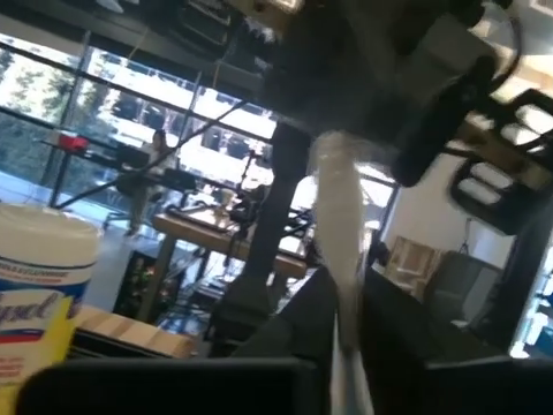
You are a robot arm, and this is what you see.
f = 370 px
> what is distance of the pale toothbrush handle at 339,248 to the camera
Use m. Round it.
0.1 m.
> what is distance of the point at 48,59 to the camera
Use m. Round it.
4.6 m.
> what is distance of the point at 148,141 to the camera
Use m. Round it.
4.5 m.
